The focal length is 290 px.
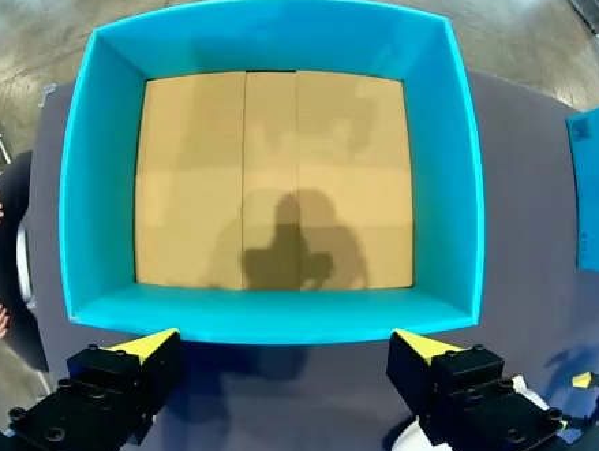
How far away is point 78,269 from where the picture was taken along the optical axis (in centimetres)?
21.1

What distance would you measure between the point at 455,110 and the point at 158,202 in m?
0.349

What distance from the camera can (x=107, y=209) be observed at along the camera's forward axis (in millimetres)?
267

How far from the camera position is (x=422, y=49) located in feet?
0.865

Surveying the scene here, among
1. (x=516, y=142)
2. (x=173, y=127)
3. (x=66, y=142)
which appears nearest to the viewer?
(x=66, y=142)

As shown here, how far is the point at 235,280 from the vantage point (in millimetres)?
335

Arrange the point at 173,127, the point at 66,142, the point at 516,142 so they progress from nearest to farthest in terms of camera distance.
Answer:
1. the point at 66,142
2. the point at 173,127
3. the point at 516,142

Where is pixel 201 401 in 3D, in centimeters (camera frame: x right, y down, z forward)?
(-13.6, 24.9, 33.7)

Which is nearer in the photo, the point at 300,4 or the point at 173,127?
the point at 300,4

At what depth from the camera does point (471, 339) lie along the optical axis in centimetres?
35.7

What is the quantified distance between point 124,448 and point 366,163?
2.036 feet

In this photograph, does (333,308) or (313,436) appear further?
(313,436)

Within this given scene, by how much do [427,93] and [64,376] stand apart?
69.1 centimetres

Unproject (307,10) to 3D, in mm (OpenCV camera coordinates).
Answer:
(10, -204, 218)

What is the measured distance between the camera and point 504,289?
36.0cm

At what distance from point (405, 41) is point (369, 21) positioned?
54mm

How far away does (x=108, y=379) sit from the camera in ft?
0.193

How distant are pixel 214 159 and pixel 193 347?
244mm

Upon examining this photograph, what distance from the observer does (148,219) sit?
0.330m

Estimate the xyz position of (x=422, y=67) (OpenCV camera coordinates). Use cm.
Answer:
(14.7, -18.5, 28.2)

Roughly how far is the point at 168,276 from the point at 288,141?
224mm

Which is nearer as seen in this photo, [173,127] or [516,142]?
[173,127]

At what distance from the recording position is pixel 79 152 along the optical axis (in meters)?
0.211
